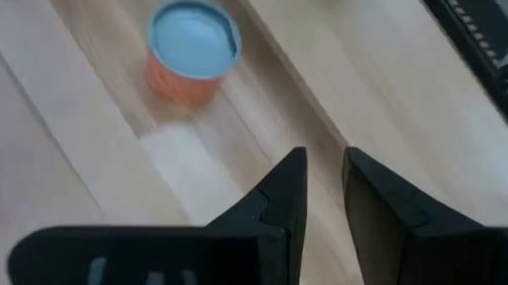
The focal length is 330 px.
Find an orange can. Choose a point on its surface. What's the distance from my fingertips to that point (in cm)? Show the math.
Where the fingertips would meet: pixel (327, 161), depth ≈ 10.9 cm
Orange can: pixel (193, 29), depth ≈ 23.2 cm
Ahead = object depth - fingertip depth = 23.2 - 10.9 = 12.3 cm
Right of the fingertips ≈ -8.4 cm
Down from the fingertips ≈ -7.3 cm
Distance = sqrt(ahead^2 + right^2 + down^2) = sqrt(12.3^2 + (-8.4)^2 + (-7.3)^2) = 16.6 cm
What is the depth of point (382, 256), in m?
0.07
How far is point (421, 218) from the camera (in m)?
0.06
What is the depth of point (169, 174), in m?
0.25
